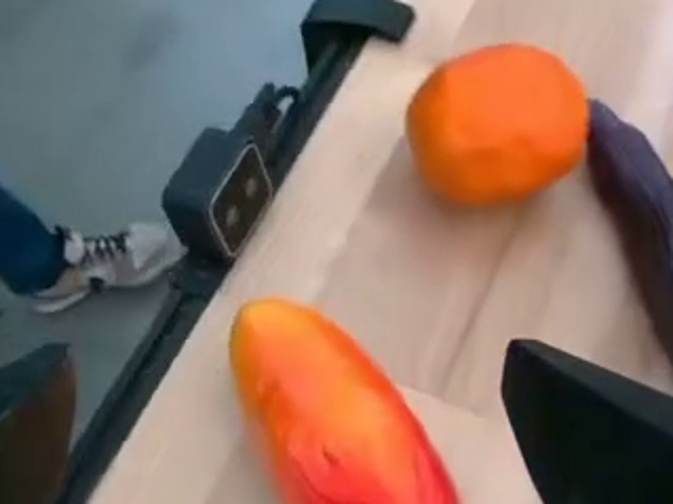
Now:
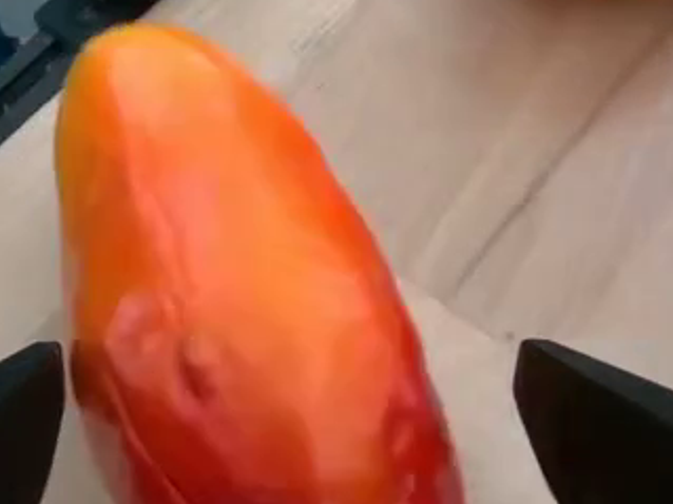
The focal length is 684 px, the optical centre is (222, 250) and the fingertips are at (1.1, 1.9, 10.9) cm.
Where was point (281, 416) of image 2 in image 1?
[369, 469]
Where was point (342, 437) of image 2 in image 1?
[396, 474]
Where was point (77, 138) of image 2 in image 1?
[244, 362]
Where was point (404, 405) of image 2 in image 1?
[420, 457]
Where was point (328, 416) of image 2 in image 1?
[388, 466]
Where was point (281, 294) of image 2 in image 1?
[356, 418]
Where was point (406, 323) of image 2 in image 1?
[414, 420]
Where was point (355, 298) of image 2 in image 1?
[389, 414]
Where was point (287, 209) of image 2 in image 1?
[350, 379]
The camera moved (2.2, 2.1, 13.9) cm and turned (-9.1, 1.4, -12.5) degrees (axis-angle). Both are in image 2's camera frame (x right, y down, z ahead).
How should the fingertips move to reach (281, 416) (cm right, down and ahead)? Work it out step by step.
Same point in image 1: (369, 469)
Lens distortion: small
Corrected for the turn = (369, 469) rotated by (9.1, -1.4, 12.5) degrees = (309, 378)
Parallax in y = 378 - 416 = -38 px
Pixels from centre = 378 - 250 = 128 px
Depth = (focal length × move down - pixels from centre × move ahead) / parallax = (684 × 2.1 - 128 × 13.9) / (-38) = (1436.4 - 1779.2) / (-38) = -342.8 / (-38) = 9.0 cm
Right of the camera = (x - centre x) × depth / focal length = (281 - 222) × 9.0 / 684 = 0.8 cm
Down from the camera = (y - centre y) × depth / focal length = (416 - 250) × 9.0 / 684 = 2.2 cm
From the fingertips = (right, down, depth) - fingertips = (0.8, 2.2, 9.0) - (1.1, 1.9, 10.9) = (-0.3, 0.3, -1.9) cm
Is that point where the fingertips would close? yes
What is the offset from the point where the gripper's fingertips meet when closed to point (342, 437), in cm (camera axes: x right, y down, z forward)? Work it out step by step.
Same point in image 1: (396, 474)
Lens distortion: small
Corrected for the turn = (396, 474) rotated by (9.1, -1.4, 12.5) degrees = (333, 387)
Parallax in y = 387 - 437 = -50 px
Pixels from centre = 387 - 250 = 137 px
Depth = (focal length × move down - pixels from centre × move ahead) / parallax = (684 × 2.1 - 137 × 13.9) / (-50) = (1436.4 - 1904.3) / (-50) = -467.9 / (-50) = 9.4 cm
Right of the camera = (x - centre x) × depth / focal length = (342 - 222) × 9.4 / 684 = 1.6 cm
Down from the camera = (y - centre y) × depth / focal length = (437 - 250) × 9.4 / 684 = 2.6 cm
From the fingertips = (right, down, depth) - fingertips = (1.6, 2.6, 9.4) - (1.1, 1.9, 10.9) = (0.5, 0.7, -1.5) cm
Is that point where the fingertips would close? yes
